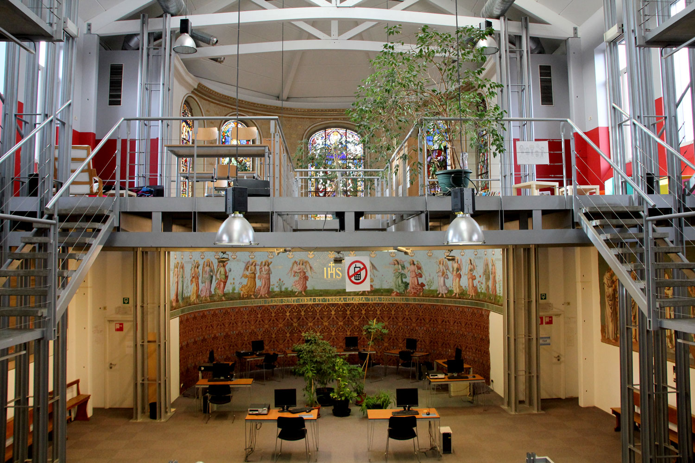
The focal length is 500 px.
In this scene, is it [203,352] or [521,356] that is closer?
[521,356]

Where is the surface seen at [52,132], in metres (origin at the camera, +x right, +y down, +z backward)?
(-3.64, -1.23, -6.15)

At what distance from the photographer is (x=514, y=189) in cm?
1086

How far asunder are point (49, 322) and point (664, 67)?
8.01 metres

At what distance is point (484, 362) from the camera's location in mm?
11539

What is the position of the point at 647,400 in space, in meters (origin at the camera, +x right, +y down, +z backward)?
(3.48, 1.96, -5.79)

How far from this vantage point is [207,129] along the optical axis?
9211mm

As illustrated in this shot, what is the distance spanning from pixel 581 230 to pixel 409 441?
4.68 m

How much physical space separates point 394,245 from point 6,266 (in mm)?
4035

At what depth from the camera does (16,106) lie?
20.9 feet

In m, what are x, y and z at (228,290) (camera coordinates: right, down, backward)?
(-3.07, 1.51, -12.87)

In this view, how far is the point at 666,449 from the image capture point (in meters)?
5.86

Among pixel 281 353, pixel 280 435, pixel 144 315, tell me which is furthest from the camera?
pixel 281 353

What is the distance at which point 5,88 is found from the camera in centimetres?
629

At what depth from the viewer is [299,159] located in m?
16.4

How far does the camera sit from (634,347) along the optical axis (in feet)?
27.9

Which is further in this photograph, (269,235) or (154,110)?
(154,110)

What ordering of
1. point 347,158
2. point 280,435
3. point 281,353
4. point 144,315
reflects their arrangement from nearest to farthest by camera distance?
point 280,435 < point 144,315 < point 281,353 < point 347,158

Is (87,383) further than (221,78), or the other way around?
(221,78)

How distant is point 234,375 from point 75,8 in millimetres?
8644

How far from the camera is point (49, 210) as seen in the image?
17.6 ft

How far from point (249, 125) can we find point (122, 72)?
193 inches

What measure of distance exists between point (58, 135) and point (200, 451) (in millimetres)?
5294
